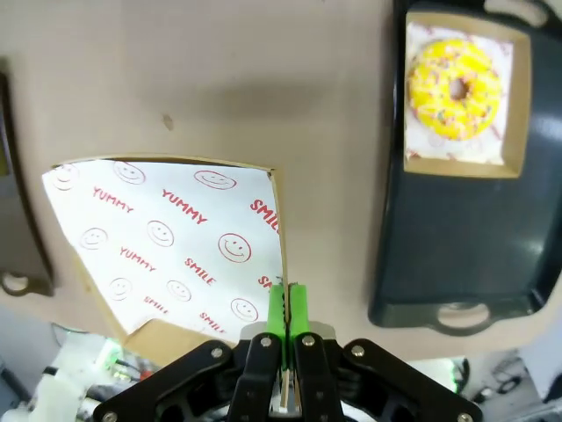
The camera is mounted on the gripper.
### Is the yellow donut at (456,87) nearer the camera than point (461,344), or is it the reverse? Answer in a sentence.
Between the yellow donut at (456,87) and point (461,344), the one more in the foreground is the yellow donut at (456,87).

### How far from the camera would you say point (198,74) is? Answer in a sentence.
The camera sees point (198,74) at a depth of 28.9 centimeters.

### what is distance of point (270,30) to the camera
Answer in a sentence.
The image puts point (270,30) at a depth of 26.5 centimeters.

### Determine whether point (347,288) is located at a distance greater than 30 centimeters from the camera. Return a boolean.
true

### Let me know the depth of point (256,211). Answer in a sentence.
Along the camera's viewing axis, point (256,211) is 13.1 centimeters out.

